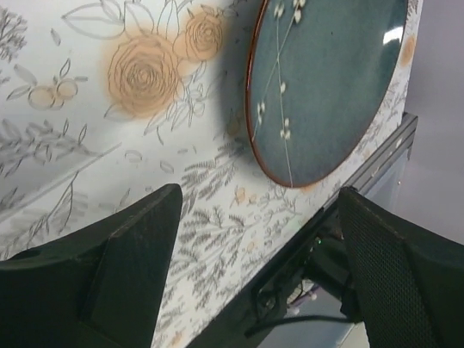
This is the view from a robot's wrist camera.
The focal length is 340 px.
Input: Quick one: is the teal plate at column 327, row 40 leftward of the tool tip?
(a) No (b) Yes
Output: (a) No
Input: Estimate how much forward motion is left before the fingertips draw level with the teal plate.
(a) 11 centimeters (b) 16 centimeters
Output: (b) 16 centimeters
